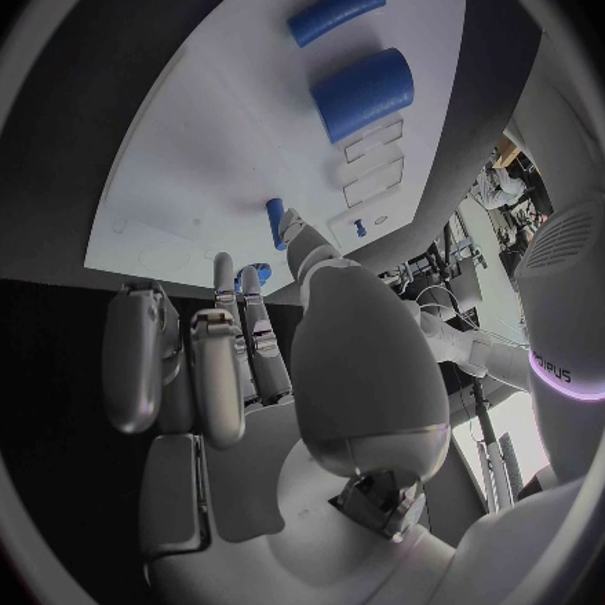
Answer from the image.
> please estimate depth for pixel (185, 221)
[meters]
0.138 m
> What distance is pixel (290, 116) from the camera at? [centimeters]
10.0 cm
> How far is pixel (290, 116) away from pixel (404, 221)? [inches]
12.2 in
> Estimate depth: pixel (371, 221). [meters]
0.273 m
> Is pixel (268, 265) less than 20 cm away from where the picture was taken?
no
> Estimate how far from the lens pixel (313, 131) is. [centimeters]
11.7 cm
